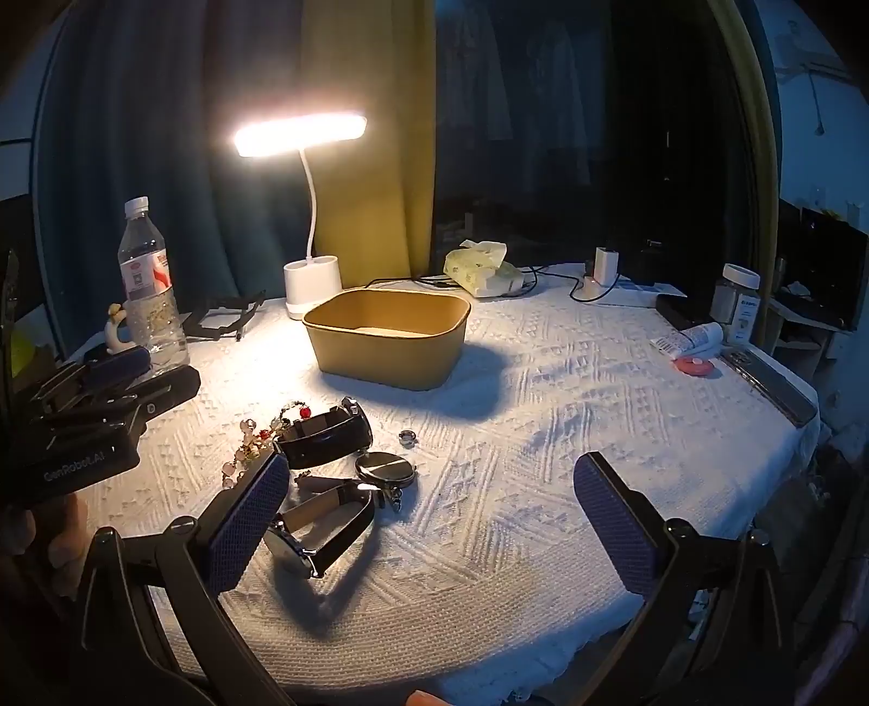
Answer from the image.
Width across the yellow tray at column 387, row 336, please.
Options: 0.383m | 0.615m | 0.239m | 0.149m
0.149m
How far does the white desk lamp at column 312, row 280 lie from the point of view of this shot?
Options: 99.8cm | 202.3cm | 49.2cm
49.2cm
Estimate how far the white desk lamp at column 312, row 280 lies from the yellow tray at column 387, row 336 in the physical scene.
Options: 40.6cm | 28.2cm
28.2cm
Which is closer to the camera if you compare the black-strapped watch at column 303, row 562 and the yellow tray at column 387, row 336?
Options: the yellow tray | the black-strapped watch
the black-strapped watch
